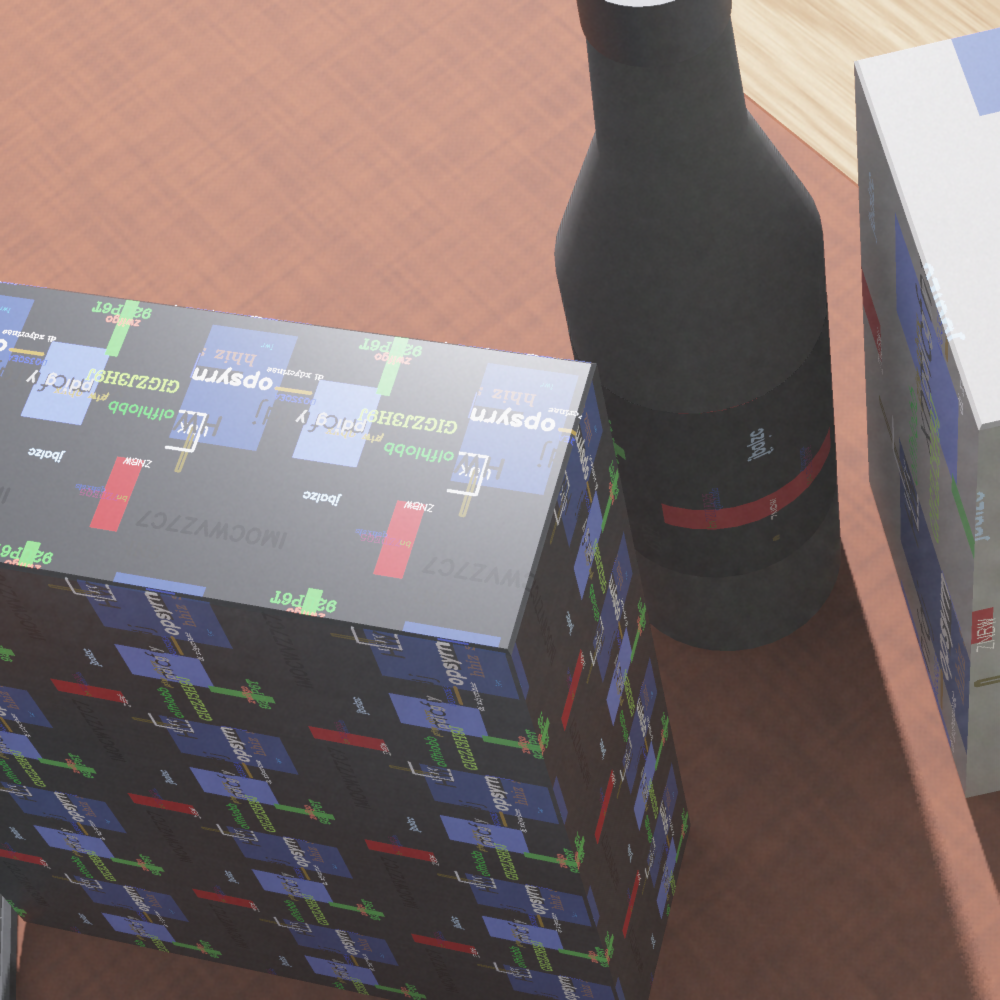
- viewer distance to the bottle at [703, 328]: 514 millimetres.
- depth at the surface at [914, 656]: 626 millimetres.
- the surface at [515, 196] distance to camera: 725 millimetres.
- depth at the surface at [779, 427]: 552 millimetres.
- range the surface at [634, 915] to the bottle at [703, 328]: 139 millimetres.
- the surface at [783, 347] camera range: 528 millimetres.
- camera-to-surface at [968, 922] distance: 586 millimetres.
